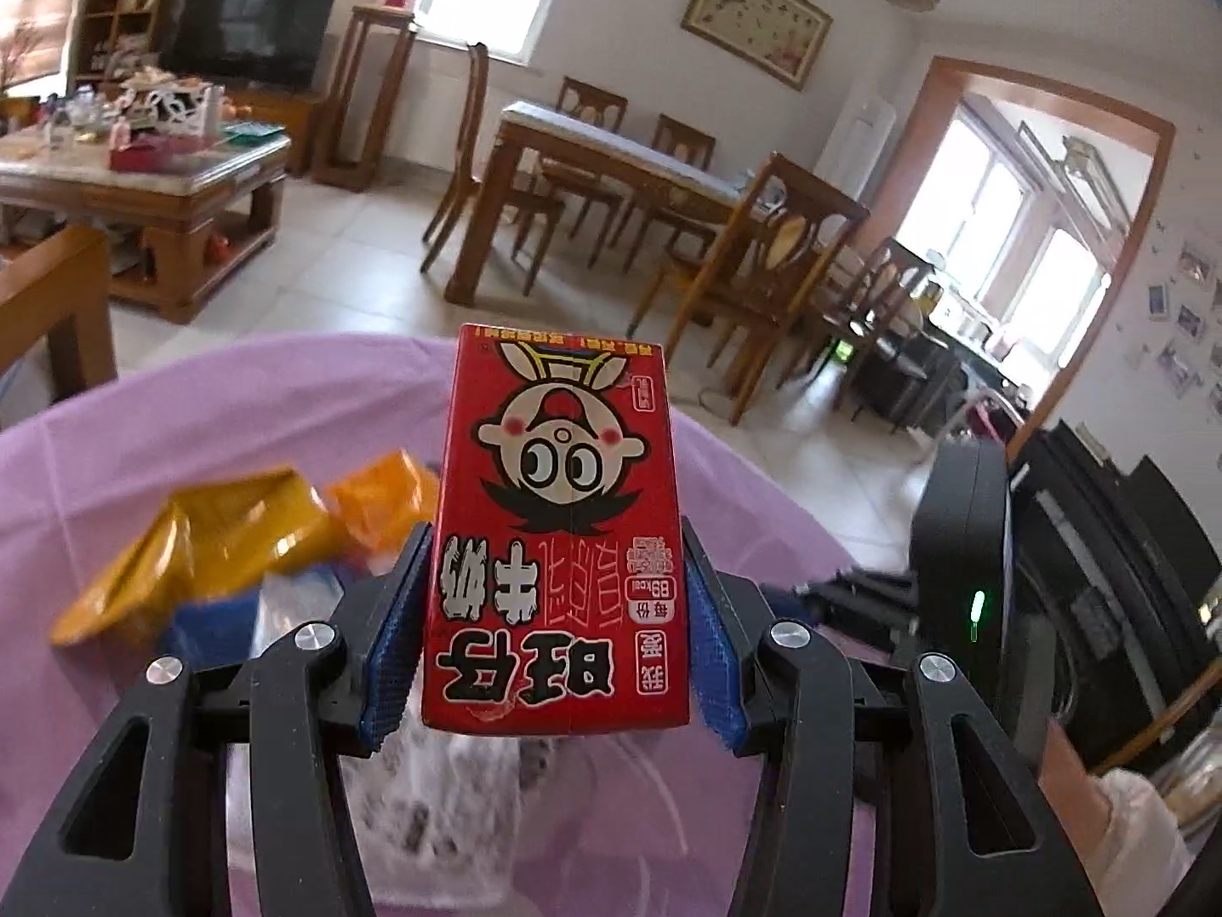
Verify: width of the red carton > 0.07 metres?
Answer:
nope
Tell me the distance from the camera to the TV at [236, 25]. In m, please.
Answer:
2.129
